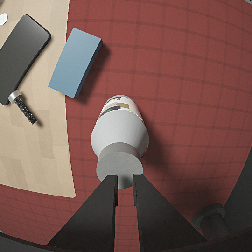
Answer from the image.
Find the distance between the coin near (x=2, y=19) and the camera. 17.0 centimeters
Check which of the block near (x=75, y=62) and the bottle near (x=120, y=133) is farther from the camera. the block
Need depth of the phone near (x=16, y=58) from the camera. 19.2 centimeters
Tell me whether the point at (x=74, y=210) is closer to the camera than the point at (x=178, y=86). nope
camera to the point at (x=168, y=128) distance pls 24.8 centimeters
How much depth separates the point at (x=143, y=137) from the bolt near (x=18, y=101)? 8.0 centimeters
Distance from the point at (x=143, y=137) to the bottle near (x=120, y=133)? 2.2 centimeters
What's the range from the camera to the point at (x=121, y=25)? 19.4 centimeters
